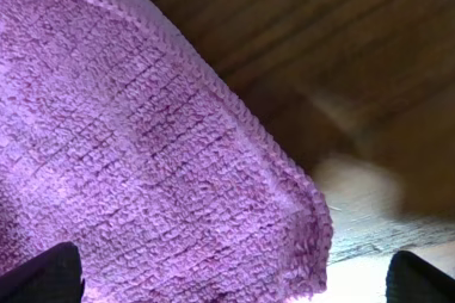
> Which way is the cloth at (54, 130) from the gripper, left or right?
left
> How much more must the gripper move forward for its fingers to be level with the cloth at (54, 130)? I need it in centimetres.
4.8 cm
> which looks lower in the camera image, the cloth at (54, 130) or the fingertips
the fingertips
